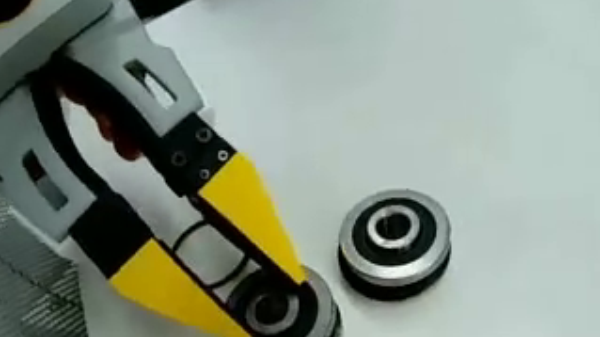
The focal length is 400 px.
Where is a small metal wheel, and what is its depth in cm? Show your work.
Position in the image: (394, 249)
Endpoints: (339, 245), (450, 245)
Apparent span = 450 - 339 = 111 px
Real span ~ 4.1 cm
Distance = focal length * real span / apparent span = 400 * 4.1 / 111 = 14.8 cm
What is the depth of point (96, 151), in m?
0.279
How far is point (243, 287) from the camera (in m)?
0.142
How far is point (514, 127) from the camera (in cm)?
19.3
